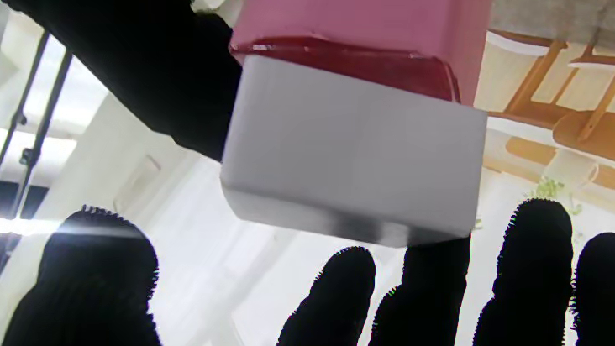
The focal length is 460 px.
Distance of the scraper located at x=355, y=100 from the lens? It's about 93 millimeters away.
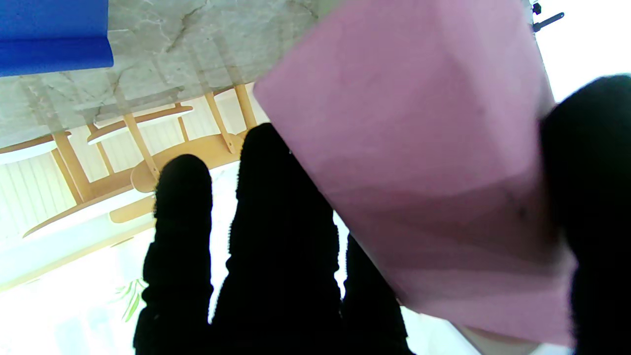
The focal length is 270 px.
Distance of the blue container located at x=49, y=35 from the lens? It's about 165 millimeters away.
